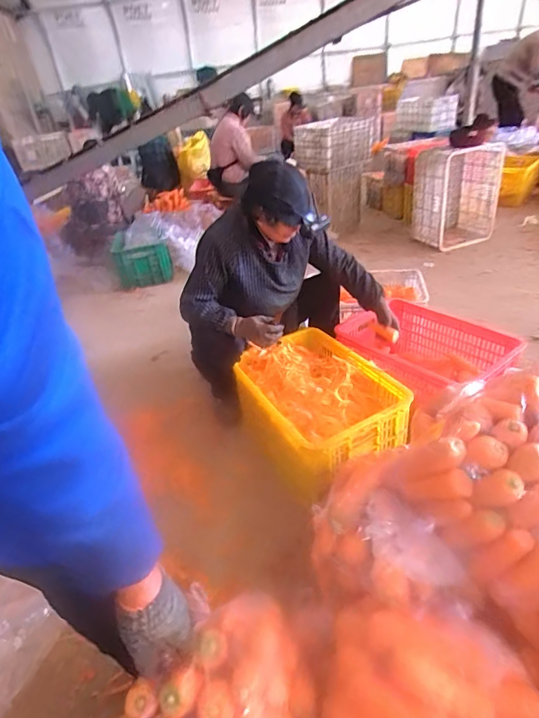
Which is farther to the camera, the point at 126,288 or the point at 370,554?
the point at 126,288

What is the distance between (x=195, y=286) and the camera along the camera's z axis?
4.330 feet

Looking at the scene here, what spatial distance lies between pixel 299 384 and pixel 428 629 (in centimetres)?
78.7

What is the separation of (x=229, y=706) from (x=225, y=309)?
99.2 cm

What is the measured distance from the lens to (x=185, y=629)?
52.2cm

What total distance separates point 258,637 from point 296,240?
1.098 m

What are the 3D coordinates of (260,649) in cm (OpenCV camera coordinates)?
(-1.2, 38.7, 55.2)

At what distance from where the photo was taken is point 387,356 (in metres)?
1.332

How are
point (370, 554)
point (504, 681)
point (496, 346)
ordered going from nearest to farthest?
point (504, 681) < point (370, 554) < point (496, 346)

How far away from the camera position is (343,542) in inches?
26.25

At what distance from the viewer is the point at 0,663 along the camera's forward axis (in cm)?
93.6

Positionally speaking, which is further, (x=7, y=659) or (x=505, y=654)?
(x=7, y=659)

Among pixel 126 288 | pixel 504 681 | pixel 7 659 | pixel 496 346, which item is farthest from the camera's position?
pixel 126 288

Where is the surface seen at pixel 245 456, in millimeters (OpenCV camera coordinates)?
(-80, 328, 1390)

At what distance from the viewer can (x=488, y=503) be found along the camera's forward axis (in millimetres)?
538

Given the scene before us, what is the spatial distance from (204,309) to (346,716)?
1058 millimetres

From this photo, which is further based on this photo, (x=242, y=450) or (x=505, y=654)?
(x=242, y=450)

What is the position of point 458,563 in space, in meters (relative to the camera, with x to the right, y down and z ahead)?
(0.274, 0.297, 0.603)

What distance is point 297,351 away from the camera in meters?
1.434

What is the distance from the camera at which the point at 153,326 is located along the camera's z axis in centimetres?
257.8

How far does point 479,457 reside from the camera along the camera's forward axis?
1.824 ft

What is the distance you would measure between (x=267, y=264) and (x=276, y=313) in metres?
0.163

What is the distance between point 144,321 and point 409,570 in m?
2.281
